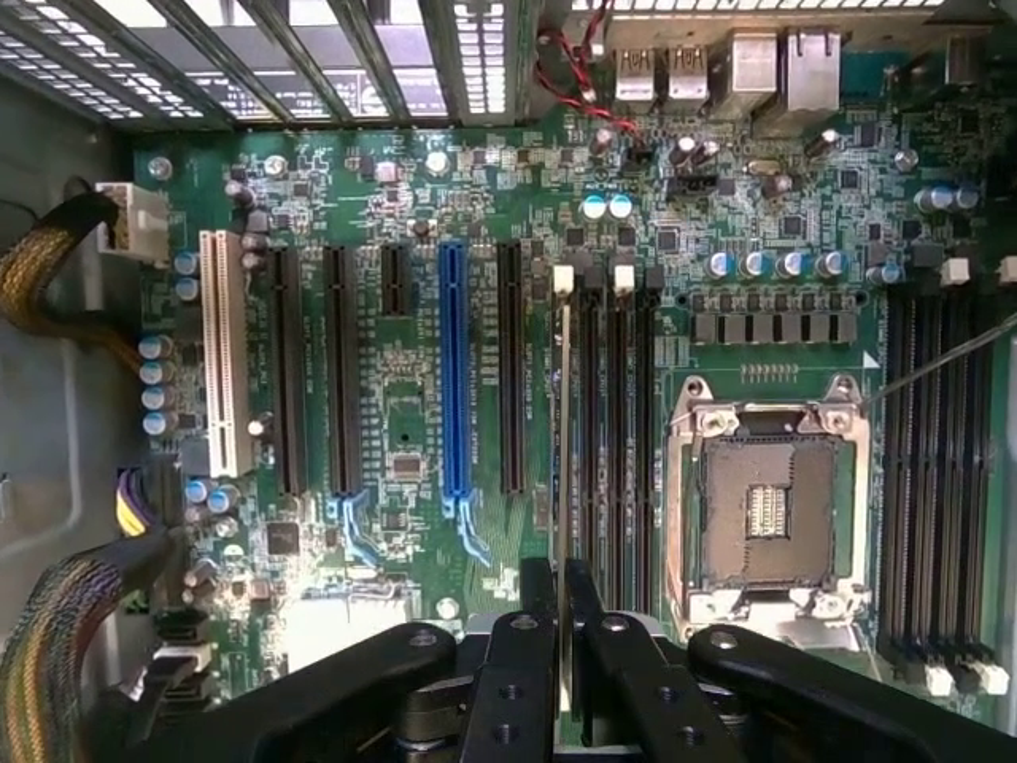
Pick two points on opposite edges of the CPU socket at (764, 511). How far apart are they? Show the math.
Real size: about 7.6 cm
Endpoints: (666, 511), (866, 511)
Size in the image = 866 - 666 = 200 px
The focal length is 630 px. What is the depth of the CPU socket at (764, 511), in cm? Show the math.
Depth = focal length * real size / size in the image = 630 * 7.6 / 200 = 23.9 cm
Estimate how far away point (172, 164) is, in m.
0.224
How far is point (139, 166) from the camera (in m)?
0.224
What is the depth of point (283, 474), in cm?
22.3
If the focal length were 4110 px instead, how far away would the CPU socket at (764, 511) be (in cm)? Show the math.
Depth = focal length * real size / size in the image = 4110 * 7.6 / 200 = 156.2 cm
